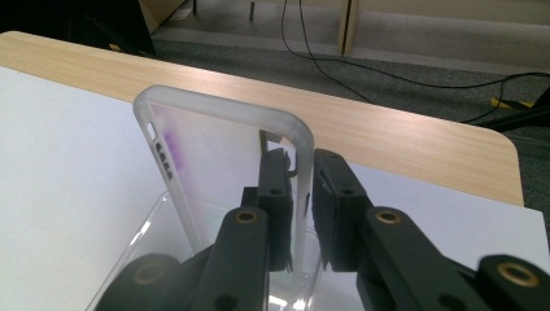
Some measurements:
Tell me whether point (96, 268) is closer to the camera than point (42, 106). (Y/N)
Y
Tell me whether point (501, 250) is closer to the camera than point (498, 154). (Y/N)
Y
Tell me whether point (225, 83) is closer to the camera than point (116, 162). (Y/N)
N
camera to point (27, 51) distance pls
That's 45.3 cm.
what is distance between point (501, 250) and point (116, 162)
It's about 33.1 cm.
